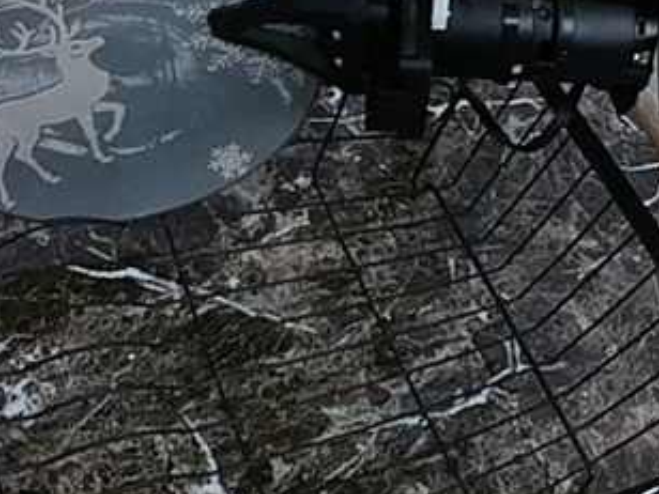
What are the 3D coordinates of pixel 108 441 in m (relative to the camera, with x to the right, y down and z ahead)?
(-0.123, 0.109, 0.386)

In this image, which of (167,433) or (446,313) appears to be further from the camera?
(446,313)

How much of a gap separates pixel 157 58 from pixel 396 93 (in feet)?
0.398

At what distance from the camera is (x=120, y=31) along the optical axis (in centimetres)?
32.0

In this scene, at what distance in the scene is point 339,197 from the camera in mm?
547

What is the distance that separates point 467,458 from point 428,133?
291 mm

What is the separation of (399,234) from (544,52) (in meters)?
0.258

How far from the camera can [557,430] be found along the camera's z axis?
492 millimetres

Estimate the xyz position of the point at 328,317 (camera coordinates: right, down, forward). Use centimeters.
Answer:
(-0.1, 4.7, 48.5)

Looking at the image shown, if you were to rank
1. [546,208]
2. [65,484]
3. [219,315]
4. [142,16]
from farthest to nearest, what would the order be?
[546,208] > [219,315] > [65,484] > [142,16]

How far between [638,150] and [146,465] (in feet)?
1.953

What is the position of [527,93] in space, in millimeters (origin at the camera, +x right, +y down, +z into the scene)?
(200, -155, 714)

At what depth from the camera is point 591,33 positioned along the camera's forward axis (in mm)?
296

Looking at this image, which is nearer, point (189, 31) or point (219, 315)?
point (189, 31)

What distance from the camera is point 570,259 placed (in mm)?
597

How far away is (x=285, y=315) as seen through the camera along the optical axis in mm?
474

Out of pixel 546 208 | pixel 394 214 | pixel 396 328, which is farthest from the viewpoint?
pixel 546 208

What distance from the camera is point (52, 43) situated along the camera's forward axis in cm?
31.1

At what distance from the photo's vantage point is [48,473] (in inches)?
14.34

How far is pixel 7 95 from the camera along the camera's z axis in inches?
12.75

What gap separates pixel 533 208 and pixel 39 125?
1.382 ft

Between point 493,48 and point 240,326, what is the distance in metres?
0.241

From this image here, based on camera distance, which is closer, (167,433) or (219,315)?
(167,433)
